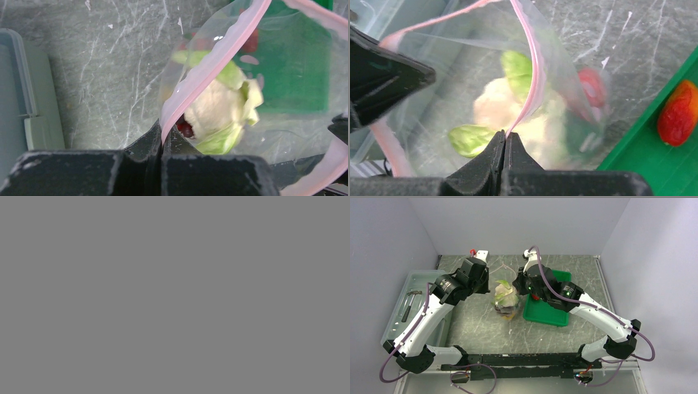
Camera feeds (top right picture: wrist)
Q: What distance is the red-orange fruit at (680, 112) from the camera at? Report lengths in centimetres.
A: ~39 centimetres
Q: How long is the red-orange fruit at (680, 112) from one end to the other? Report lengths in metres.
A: ~0.11 metres
